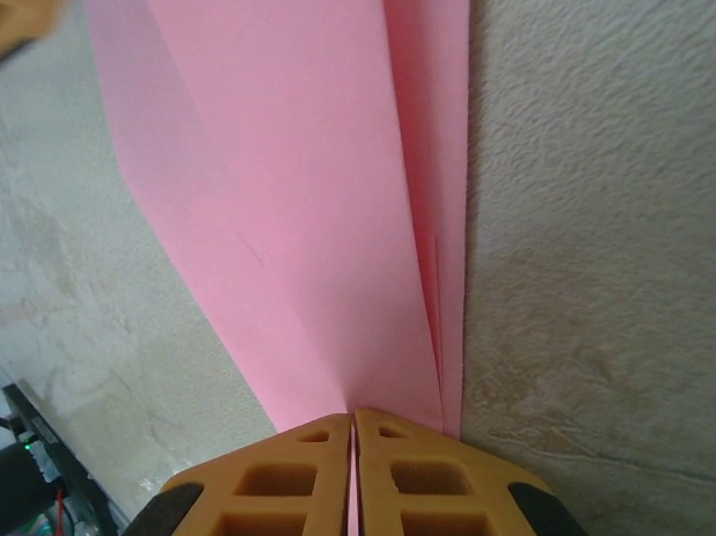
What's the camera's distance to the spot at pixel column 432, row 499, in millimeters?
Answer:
Around 61 mm.
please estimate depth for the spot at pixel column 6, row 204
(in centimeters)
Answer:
About 21.8 cm.
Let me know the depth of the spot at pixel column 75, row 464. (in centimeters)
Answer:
Looks like 34.8 cm.
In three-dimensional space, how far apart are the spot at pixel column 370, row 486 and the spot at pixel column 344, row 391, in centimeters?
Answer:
Around 3.1 cm.
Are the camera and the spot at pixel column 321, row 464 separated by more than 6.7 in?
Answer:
no
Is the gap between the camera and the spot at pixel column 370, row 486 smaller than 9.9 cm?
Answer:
yes
